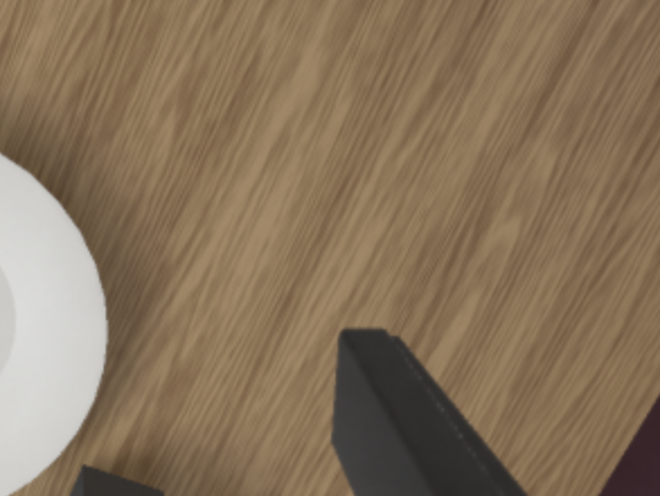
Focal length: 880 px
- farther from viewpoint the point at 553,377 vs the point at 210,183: point at 553,377
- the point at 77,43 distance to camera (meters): 0.32
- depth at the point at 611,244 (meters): 0.41
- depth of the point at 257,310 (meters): 0.38
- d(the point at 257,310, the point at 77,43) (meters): 0.13
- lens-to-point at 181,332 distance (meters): 0.37
